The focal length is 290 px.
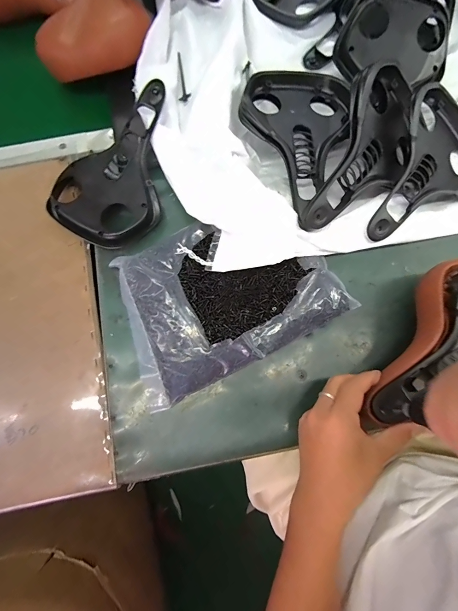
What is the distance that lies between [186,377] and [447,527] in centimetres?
32.5

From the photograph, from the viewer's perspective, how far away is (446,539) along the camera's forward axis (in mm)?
302

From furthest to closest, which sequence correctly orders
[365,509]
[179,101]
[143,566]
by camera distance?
[143,566] > [179,101] > [365,509]

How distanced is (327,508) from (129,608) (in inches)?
19.86

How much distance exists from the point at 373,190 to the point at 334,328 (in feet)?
0.725

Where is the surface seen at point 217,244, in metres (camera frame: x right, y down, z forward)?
(-0.015, -0.082, 0.394)

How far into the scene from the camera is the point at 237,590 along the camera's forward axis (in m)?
0.873

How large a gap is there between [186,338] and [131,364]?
0.321 ft

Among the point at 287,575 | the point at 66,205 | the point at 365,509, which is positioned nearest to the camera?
the point at 287,575

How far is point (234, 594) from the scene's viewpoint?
861 mm

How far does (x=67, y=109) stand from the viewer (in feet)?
1.727

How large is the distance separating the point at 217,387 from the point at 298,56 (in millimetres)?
546

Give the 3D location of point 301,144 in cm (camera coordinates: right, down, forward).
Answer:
(10.6, -23.5, 42.6)

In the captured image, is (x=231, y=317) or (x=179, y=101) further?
(x=179, y=101)

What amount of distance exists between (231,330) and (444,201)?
370mm

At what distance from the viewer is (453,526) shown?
30.7 centimetres

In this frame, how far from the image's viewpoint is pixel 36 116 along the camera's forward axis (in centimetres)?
52.5

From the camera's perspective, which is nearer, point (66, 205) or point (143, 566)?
point (66, 205)

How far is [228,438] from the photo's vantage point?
375mm

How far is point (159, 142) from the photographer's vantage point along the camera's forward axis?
0.436 meters

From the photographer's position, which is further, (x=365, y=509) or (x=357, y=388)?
(x=365, y=509)

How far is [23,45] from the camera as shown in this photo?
1.791 ft

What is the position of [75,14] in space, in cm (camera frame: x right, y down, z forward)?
(-25.8, -48.8, 49.1)
